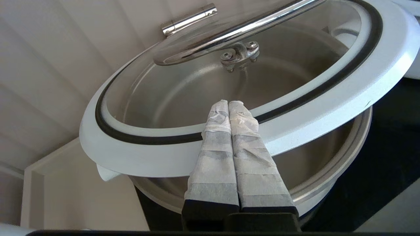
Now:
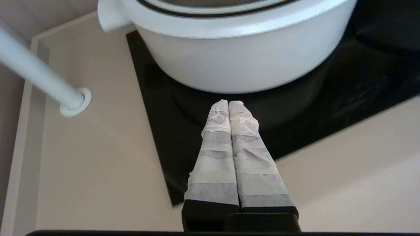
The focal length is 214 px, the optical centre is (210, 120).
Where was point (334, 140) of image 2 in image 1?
out of view
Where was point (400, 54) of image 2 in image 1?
[405, 156]
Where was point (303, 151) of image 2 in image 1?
out of view
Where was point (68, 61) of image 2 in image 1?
[65, 191]
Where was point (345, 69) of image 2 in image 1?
[357, 181]
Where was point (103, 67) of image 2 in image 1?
[103, 197]
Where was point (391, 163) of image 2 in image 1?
out of view
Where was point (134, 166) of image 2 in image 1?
out of view
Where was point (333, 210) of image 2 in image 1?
out of view
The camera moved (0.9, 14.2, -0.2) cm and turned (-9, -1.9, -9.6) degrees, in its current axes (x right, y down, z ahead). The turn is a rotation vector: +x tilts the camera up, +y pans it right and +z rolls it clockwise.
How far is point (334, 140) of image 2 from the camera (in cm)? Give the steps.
Match in image 1: out of view, so can't triangulate
Estimated depth: about 25.3 cm
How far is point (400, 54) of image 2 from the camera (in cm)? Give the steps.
Match in image 1: (405, 156)
Lens distortion: too large to triangulate
Estimated depth: about 29.2 cm
